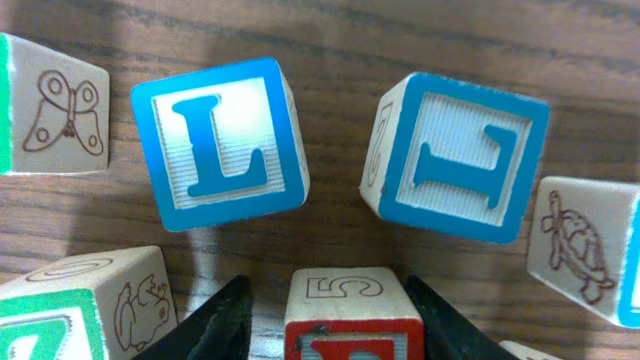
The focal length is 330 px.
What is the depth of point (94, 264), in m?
0.083
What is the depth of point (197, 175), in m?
0.065
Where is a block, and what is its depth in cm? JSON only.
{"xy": [456, 143], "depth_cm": 6.5}
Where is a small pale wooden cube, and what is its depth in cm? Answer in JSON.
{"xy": [585, 234], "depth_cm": 7.8}
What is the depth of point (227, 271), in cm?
9.7
